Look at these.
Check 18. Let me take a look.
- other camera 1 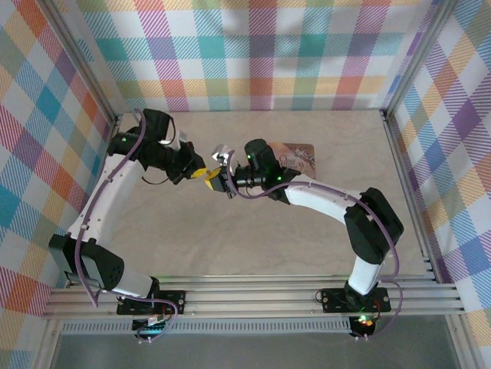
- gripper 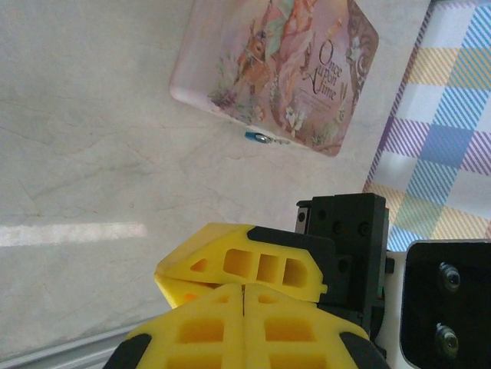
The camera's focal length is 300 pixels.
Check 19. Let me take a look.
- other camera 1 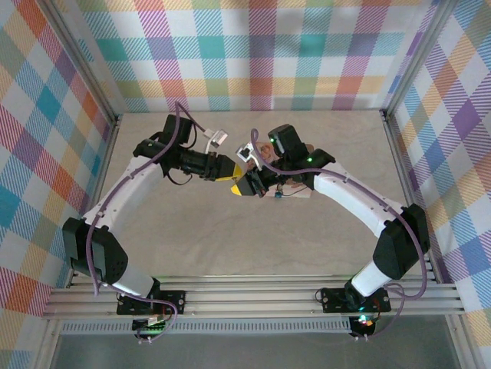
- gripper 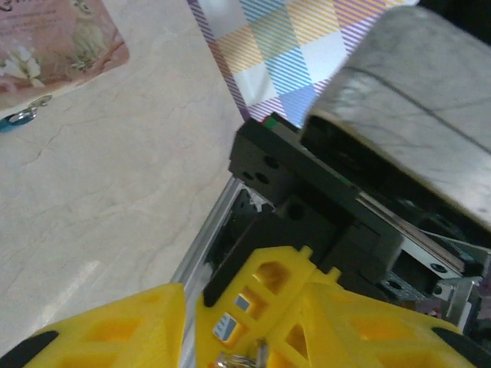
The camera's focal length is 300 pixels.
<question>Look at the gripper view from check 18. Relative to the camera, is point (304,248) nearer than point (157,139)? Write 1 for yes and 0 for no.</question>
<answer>1</answer>
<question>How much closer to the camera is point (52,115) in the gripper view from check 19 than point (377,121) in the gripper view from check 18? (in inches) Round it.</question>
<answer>14</answer>
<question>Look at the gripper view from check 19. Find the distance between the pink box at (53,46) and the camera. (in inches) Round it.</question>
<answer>10</answer>
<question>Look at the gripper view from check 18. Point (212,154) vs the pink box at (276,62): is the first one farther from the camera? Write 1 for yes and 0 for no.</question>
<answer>1</answer>
